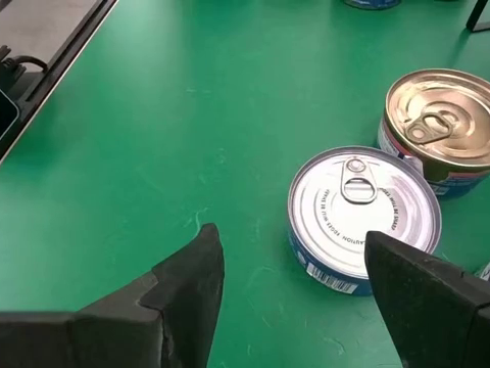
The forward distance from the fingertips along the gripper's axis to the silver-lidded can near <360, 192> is 0.088 m.
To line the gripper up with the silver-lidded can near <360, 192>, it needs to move 0.046 m to the right.
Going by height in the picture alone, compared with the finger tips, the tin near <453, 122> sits higher.
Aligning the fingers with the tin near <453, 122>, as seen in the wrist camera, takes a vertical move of 0.020 m up.
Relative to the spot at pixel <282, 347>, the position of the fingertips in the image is higher.
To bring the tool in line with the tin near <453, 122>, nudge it right.
